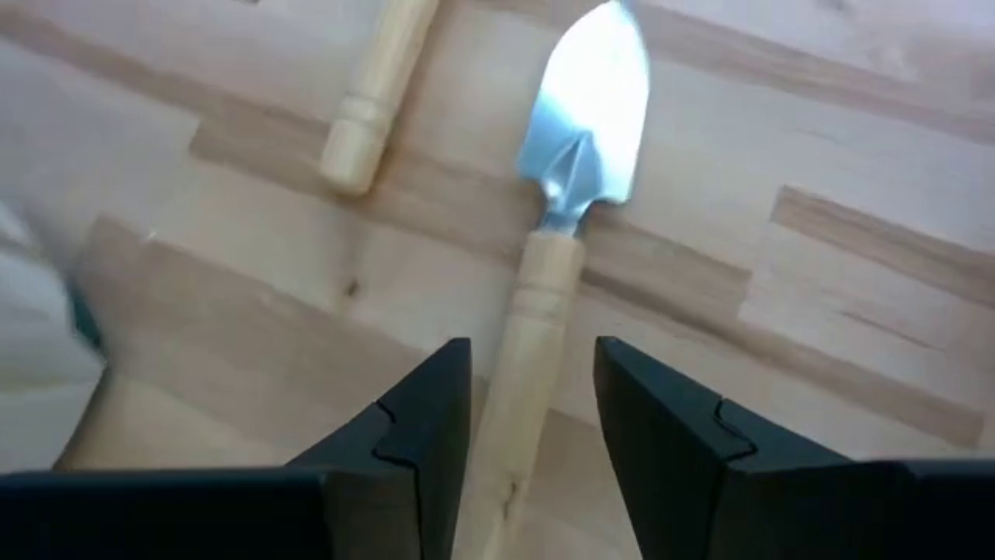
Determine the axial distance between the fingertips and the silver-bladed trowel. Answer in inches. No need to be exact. About 2 inches
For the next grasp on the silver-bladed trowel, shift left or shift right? Right
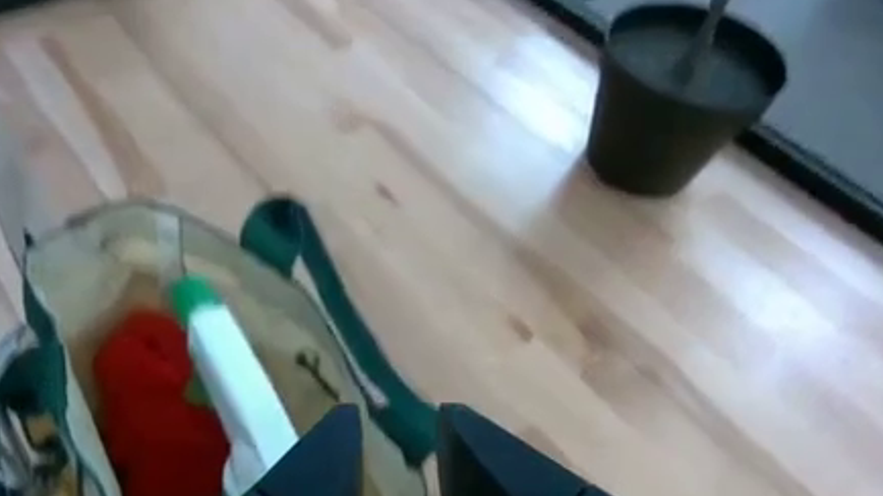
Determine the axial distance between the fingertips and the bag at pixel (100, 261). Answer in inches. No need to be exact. About 7 inches
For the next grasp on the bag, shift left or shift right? Left
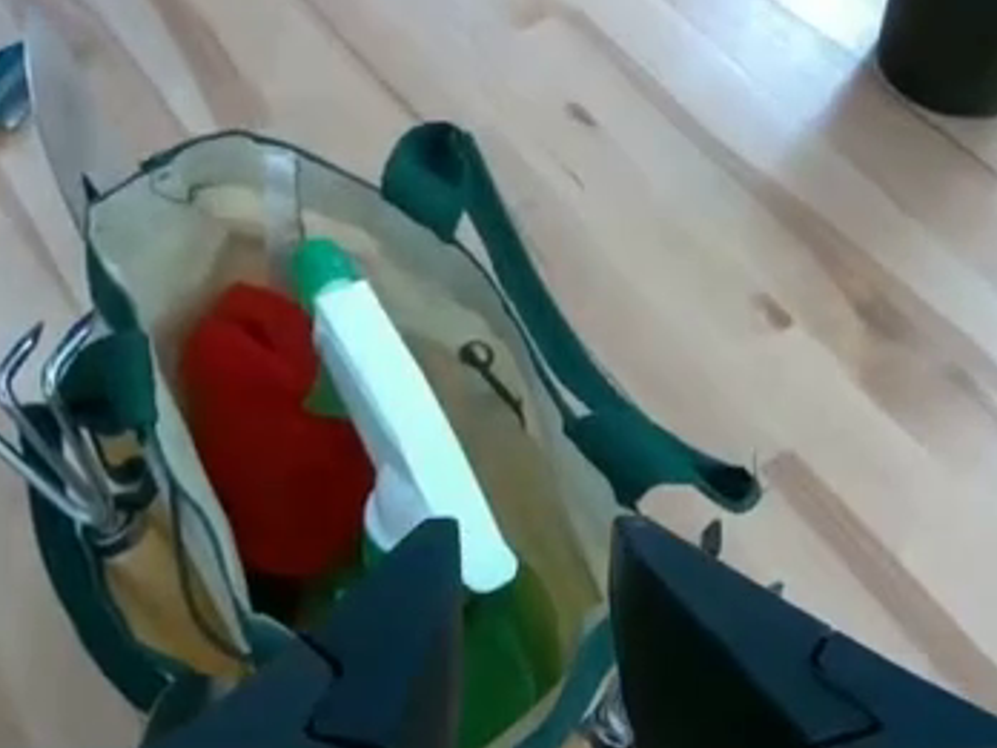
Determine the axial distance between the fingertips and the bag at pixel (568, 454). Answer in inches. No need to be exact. About 5 inches
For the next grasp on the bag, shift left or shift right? Right
